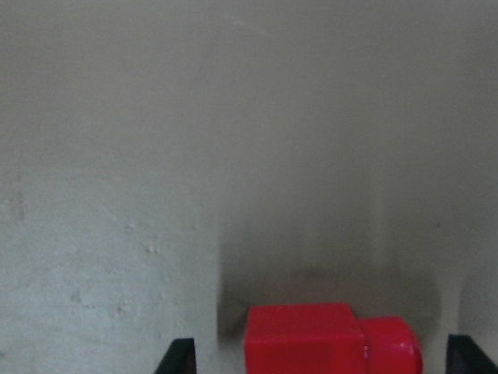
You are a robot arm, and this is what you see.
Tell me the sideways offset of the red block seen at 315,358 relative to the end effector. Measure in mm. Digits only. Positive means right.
-3
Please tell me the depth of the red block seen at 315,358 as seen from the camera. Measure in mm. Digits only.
125
